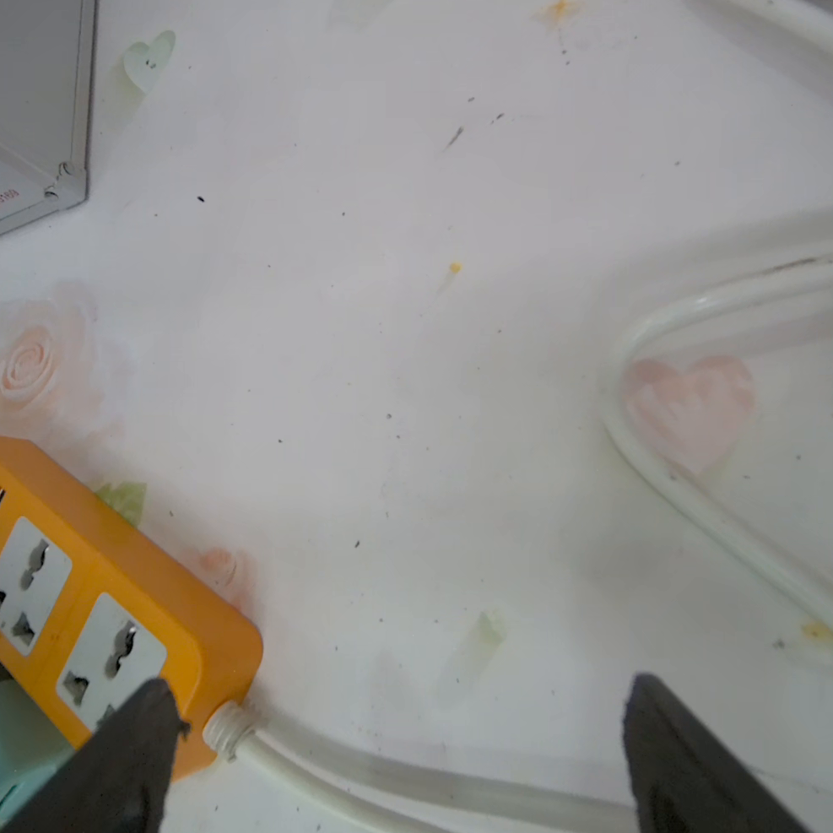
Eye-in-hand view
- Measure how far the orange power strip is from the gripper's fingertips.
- About 140 millimeters.
